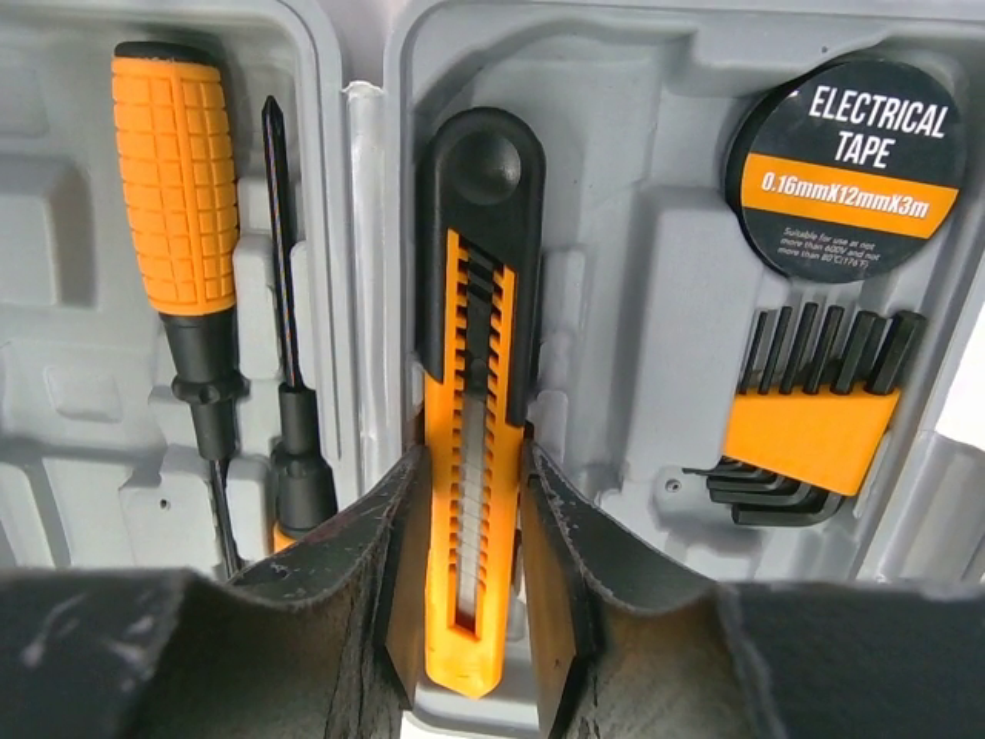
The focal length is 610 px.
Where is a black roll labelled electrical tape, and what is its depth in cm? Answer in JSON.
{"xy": [847, 162], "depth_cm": 11.6}
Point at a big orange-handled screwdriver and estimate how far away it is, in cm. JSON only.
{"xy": [170, 103], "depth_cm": 11.9}
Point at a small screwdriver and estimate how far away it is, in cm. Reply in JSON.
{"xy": [305, 484], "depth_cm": 15.5}
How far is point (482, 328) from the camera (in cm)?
13.6
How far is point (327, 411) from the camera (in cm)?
14.4
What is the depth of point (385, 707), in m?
0.072
